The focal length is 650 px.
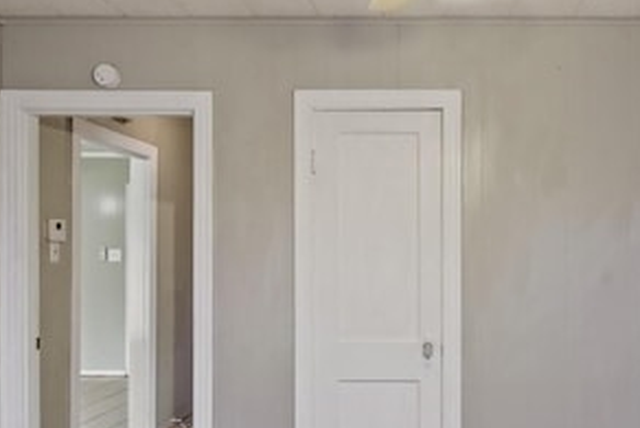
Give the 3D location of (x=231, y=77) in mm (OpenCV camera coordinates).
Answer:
(-379, -628, 3242)

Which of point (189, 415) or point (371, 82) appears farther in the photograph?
point (189, 415)

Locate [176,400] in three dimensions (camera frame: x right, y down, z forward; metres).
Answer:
(-1.06, 1.45, 5.32)

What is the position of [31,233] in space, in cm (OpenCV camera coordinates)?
(-130, 10, 340)

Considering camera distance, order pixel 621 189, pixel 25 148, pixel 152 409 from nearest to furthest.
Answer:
pixel 621 189 < pixel 25 148 < pixel 152 409

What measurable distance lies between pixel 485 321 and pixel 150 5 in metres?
2.06

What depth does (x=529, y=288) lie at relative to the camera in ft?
9.56

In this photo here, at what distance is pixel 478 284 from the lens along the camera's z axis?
296 cm

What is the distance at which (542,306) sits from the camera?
9.50 feet

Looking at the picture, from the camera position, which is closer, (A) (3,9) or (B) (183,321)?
(A) (3,9)

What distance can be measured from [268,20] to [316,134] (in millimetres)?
574

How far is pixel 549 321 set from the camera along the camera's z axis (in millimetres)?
2885

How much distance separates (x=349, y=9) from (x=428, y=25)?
0.37 meters

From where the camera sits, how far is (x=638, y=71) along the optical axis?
286cm

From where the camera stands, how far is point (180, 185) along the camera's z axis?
537cm

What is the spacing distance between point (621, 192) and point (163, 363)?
3.58 meters

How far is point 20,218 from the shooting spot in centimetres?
337

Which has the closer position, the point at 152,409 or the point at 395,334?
the point at 395,334

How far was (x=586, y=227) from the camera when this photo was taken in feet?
9.42

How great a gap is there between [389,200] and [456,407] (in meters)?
1.02

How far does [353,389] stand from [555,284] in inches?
42.3

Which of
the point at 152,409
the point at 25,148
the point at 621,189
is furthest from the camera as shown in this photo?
the point at 152,409

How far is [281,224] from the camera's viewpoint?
10.4ft
